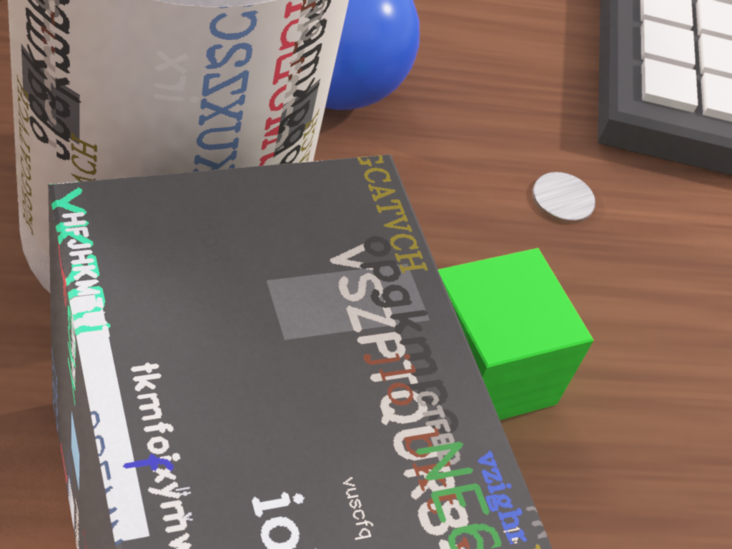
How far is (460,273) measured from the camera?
0.285 m

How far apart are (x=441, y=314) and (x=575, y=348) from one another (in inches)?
2.89

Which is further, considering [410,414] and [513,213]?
[513,213]

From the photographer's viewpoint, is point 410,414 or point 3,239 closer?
point 410,414

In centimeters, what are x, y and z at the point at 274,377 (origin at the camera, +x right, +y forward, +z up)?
(-1.5, 20.1, -1.7)

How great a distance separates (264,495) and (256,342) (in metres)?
0.029

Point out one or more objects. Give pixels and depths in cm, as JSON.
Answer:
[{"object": "cube", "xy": [518, 329], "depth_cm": 27.8}]

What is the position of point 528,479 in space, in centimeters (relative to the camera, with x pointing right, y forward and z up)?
(3.9, 28.7, -4.9)

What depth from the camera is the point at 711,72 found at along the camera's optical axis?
0.373m

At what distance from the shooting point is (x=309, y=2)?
22.7 centimetres

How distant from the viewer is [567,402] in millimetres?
303

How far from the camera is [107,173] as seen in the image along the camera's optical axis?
250 mm

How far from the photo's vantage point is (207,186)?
0.225m

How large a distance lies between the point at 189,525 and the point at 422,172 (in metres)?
0.181

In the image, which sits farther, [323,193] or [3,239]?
[3,239]

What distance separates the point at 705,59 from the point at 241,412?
0.771 feet

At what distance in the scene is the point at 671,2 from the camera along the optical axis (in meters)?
0.389

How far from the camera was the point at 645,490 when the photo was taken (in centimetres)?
29.1
